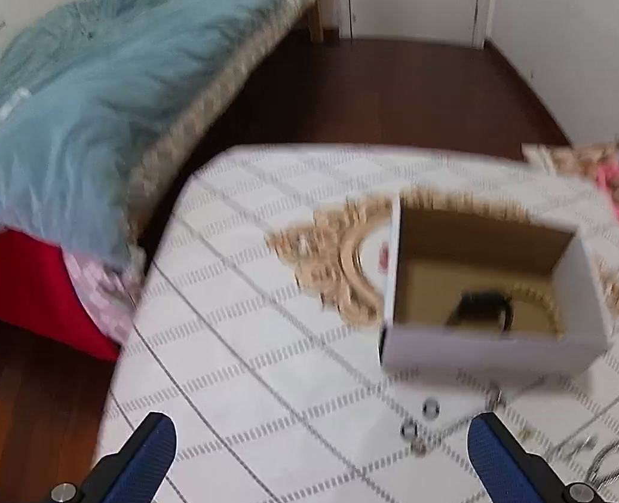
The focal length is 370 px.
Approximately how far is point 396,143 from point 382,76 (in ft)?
2.01

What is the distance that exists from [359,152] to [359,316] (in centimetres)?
24.0

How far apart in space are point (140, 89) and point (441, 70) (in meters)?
1.65

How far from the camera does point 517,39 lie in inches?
57.46

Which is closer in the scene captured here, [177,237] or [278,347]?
[278,347]

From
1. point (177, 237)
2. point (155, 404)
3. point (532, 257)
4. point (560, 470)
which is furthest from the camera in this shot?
point (177, 237)

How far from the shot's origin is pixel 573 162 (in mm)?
748

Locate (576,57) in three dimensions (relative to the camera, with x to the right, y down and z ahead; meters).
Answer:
(0.949, -0.768, 0.940)

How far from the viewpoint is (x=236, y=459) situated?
0.787 feet

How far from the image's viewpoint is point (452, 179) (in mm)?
418

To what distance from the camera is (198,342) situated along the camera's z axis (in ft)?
1.01

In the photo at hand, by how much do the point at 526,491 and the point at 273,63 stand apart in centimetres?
209.2

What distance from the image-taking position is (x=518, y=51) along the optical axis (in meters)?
1.47

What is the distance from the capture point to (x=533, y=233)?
28.5 centimetres

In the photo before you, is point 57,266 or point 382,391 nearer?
point 382,391

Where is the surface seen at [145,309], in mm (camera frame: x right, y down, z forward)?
(-164, 53, 339)

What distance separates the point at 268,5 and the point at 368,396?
3.645ft

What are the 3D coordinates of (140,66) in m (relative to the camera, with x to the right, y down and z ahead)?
(-0.270, -0.312, 0.499)

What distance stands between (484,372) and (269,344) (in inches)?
7.13

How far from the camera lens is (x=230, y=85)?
2.438 ft

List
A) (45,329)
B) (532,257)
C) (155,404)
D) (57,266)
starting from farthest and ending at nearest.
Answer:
(45,329) → (57,266) → (532,257) → (155,404)

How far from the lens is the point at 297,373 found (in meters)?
0.28

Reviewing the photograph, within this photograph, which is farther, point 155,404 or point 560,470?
point 155,404
